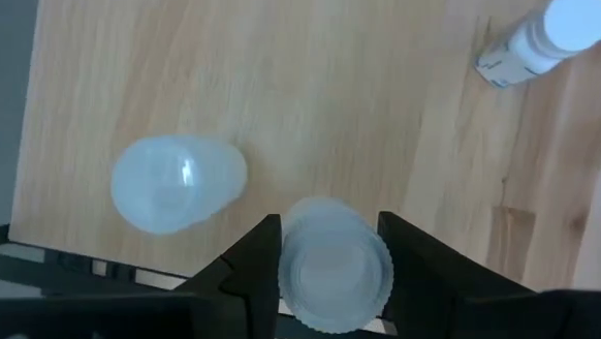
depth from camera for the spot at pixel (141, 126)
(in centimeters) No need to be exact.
Close to 16 cm.
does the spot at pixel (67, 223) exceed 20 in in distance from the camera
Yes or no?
no
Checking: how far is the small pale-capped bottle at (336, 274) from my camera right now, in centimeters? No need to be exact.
The camera is 9 cm from the small pale-capped bottle at (336, 274).
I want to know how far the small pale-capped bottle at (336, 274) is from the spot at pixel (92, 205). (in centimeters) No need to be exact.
~13 cm
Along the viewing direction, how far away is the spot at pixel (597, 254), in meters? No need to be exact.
The camera is 0.30 m from the spot at pixel (597, 254).
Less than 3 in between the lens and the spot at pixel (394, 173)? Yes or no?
no
